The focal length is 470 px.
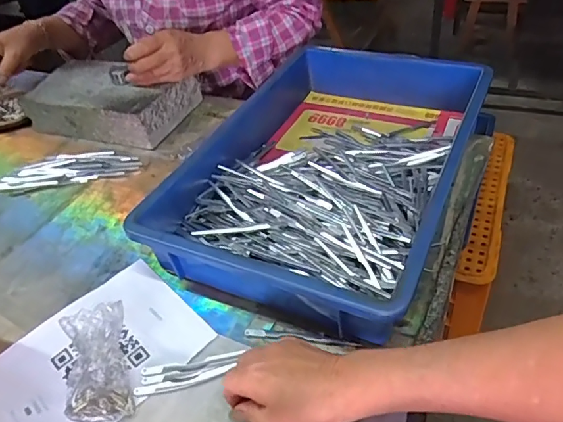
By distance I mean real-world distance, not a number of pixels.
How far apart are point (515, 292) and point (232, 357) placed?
0.860m

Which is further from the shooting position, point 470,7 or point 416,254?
point 470,7

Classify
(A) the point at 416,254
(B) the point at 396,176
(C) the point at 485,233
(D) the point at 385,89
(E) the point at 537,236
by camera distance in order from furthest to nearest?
(E) the point at 537,236 → (C) the point at 485,233 → (D) the point at 385,89 → (B) the point at 396,176 → (A) the point at 416,254

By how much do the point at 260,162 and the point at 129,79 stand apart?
0.264 m

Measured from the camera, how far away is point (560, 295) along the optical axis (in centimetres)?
102.9

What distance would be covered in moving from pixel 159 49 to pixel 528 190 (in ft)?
3.498

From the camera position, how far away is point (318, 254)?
0.454m

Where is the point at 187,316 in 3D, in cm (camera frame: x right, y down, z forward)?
(-9.1, 10.3, 46.5)

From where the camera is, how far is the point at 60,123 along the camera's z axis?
2.374 feet

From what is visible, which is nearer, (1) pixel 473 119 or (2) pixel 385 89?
(1) pixel 473 119

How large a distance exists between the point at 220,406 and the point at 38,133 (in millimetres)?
553

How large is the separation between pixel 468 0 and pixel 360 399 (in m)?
1.847

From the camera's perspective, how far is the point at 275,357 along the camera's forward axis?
13.91 inches

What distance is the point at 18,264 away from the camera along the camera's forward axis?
55.1 cm

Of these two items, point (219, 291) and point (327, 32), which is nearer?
point (219, 291)

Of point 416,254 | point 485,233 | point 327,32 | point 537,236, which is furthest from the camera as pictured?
point 327,32

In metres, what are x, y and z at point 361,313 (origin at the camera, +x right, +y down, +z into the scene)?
(0.064, 0.081, 0.371)

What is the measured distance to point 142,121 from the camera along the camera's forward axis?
665mm

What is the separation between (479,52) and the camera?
1781 millimetres

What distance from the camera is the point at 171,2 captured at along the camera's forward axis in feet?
2.473

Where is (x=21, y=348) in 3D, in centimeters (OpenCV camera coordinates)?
(-24.7, 13.1, 45.9)

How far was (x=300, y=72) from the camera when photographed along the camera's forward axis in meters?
0.727

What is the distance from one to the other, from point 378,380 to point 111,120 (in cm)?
53.5
